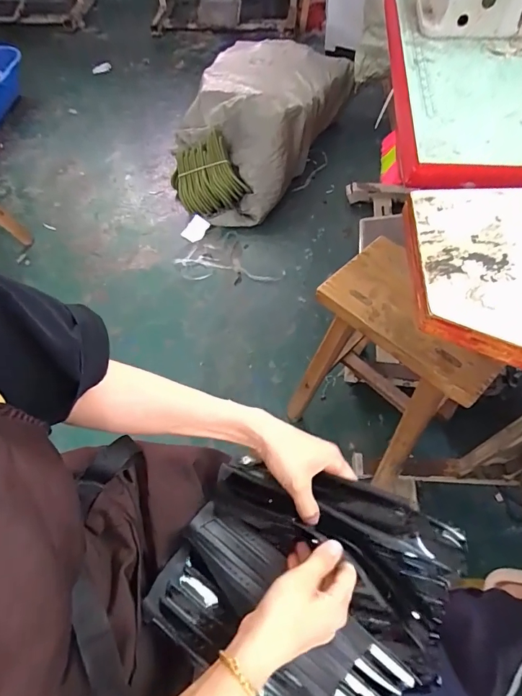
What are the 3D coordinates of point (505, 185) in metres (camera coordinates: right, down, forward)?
(0.284, -0.189, 0.467)

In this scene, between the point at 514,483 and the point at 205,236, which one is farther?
the point at 205,236

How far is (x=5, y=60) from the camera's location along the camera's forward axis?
1.693 metres

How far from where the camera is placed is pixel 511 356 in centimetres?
39.2

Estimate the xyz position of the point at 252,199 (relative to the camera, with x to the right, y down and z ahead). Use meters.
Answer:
(-0.030, -0.532, 1.442)

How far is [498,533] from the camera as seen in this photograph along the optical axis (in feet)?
3.074

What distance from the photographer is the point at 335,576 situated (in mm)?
361

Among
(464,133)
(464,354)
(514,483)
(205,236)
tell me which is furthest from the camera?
(205,236)

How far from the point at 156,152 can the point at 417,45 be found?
1375 millimetres

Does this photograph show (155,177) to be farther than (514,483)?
Yes

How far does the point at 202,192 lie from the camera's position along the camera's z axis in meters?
1.478

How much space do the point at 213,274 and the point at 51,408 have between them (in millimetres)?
1098

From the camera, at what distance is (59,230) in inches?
60.02

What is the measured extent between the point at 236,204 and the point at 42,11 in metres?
1.364

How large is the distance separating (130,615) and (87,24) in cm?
264.6

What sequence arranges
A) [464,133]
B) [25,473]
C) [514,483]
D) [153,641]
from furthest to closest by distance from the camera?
[514,483], [464,133], [153,641], [25,473]

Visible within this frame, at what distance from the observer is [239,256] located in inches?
55.49

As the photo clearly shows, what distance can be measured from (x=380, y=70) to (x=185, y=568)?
164.4cm

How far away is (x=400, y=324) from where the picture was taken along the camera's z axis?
0.671m

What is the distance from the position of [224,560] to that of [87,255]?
1304 mm

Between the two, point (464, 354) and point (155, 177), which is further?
point (155, 177)

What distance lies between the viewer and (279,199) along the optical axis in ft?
4.823

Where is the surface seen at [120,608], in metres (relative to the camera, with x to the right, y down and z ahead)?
(-0.122, 0.225, 0.347)
